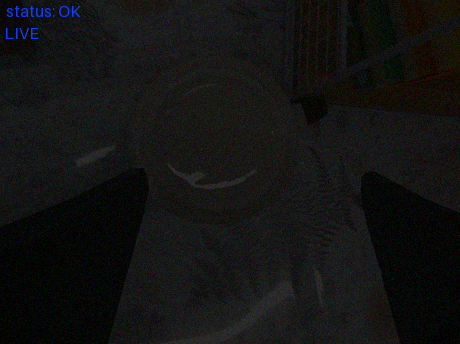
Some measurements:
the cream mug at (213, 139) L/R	left
